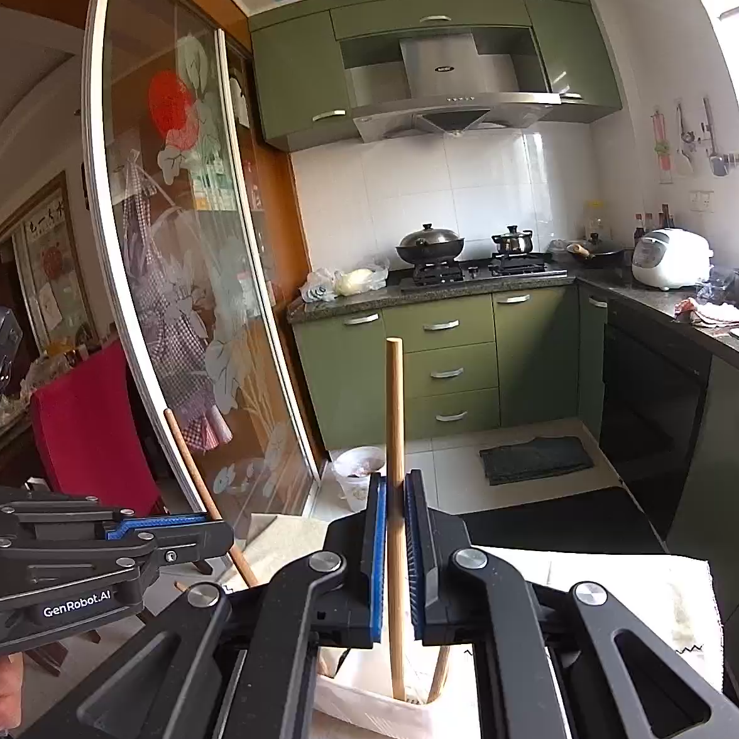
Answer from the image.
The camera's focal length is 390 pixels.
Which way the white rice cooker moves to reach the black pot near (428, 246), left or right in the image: left.
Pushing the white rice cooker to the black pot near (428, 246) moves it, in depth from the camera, farther
